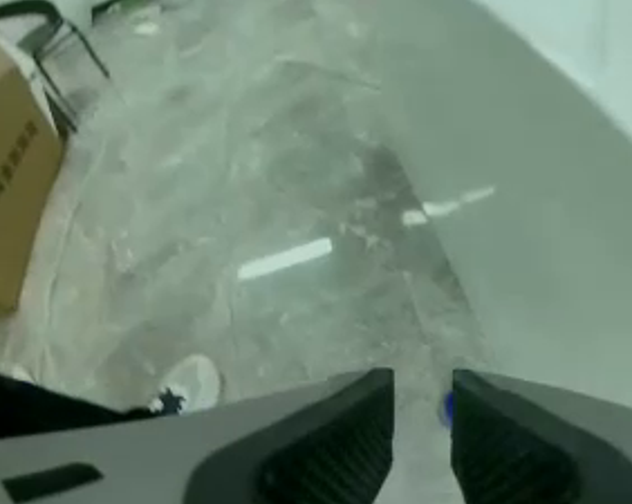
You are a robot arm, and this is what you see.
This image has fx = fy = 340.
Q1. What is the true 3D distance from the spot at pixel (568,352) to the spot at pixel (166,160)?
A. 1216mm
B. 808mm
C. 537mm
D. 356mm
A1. A

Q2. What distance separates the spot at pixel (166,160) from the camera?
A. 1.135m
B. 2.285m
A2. A

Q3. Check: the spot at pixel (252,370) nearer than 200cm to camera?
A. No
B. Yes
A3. B

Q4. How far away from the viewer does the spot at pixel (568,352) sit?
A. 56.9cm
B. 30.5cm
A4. B

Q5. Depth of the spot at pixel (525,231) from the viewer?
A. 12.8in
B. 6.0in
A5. A

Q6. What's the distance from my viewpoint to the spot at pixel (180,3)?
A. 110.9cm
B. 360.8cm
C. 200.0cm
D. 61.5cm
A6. C

